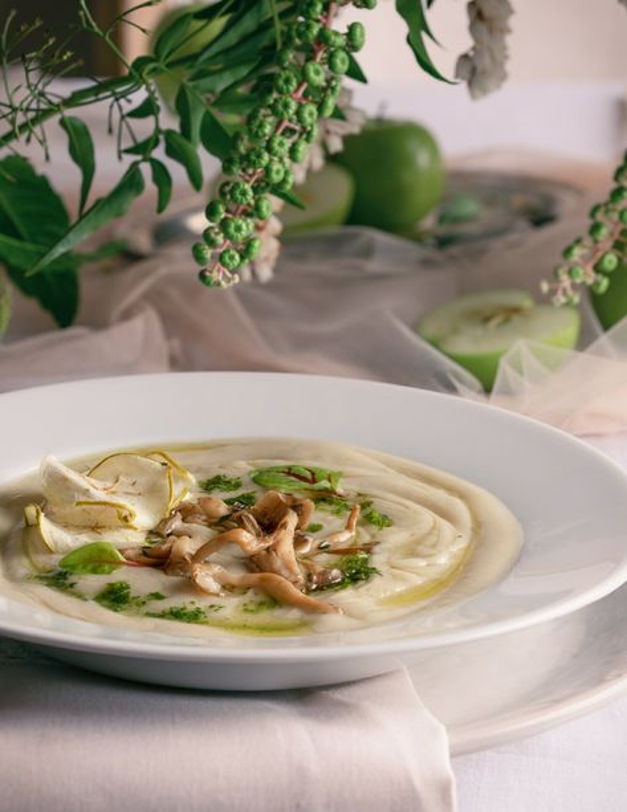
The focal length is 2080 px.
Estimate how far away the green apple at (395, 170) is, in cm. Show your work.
Endpoints: (389, 119), (389, 232)
Physical span ≈ 7.2 cm
Apparent span = 232 − 119 = 113 px
Distance from the camera = focal length × physical span ÷ apparent span = 2080 × 7.2 ÷ 113 = 132.5 cm
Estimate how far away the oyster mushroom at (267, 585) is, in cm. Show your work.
Endpoints: (189, 579), (337, 606)
Physical span ≈ 5.3 cm
Apparent span = √((337 − 189)² + (606 − 579)²) = 150 px
Distance from the camera = focal length × physical span ÷ apparent span = 2080 × 5.3 ÷ 150 = 73.5 cm
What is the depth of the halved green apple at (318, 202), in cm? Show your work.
Endpoints: (284, 206), (351, 205)
Physical span ≈ 4.2 cm
Apparent span = √((351 − 284)² + (206 − 205)²) = 67 px
Distance from the camera = focal length × physical span ÷ apparent span = 2080 × 4.2 ÷ 67 = 130.4 cm
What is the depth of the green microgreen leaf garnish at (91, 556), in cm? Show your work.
Endpoints: (58, 562), (125, 562)
Physical span ≈ 2.4 cm
Apparent span = 125 − 58 = 67 px
Distance from the camera = focal length × physical span ÷ apparent span = 2080 × 2.4 ÷ 67 = 74.5 cm
